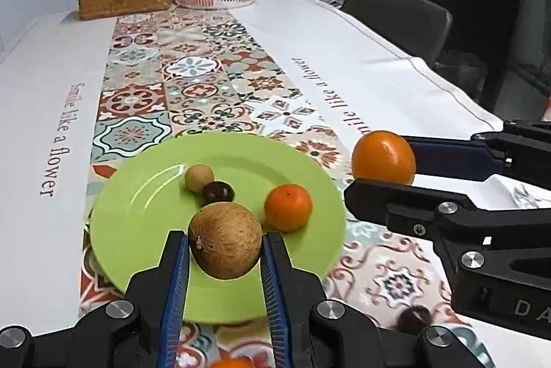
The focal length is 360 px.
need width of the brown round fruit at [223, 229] 24 millimetres.
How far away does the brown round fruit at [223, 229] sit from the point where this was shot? 114 millimetres.
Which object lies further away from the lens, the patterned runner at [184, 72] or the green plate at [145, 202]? The patterned runner.
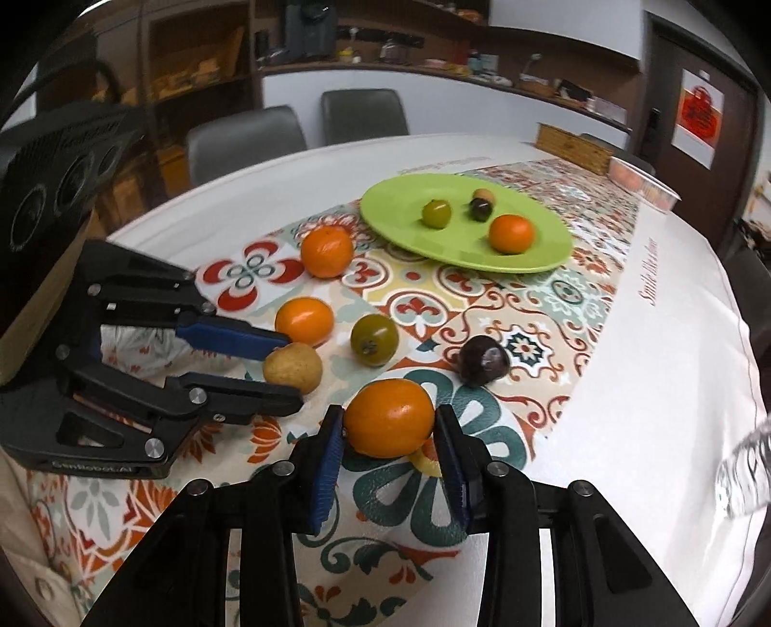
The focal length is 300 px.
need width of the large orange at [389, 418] 36 millimetres.
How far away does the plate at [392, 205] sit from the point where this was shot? 289 millimetres.
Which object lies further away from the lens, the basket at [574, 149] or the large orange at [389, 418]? The basket.
